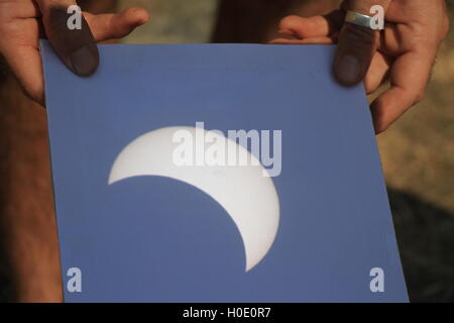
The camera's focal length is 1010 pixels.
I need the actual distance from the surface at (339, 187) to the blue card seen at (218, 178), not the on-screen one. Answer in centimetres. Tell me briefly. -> 7.1 centimetres or so.
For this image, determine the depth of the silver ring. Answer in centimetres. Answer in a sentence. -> The silver ring sits about 65.7 centimetres away.
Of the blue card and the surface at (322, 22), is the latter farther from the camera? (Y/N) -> Y
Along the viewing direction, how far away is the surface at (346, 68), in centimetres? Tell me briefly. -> Looks like 61.3 centimetres.
